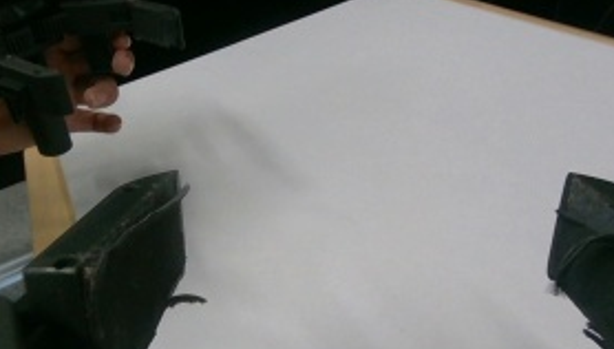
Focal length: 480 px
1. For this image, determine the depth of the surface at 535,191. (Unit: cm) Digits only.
32.2
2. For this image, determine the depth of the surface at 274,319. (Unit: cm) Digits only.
27.9
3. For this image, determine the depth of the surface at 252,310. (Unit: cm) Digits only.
28.8
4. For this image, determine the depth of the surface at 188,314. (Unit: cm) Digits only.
29.4
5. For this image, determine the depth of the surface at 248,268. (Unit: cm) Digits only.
31.6
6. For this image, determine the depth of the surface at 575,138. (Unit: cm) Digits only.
35.7
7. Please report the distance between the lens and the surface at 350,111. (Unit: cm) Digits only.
44.7
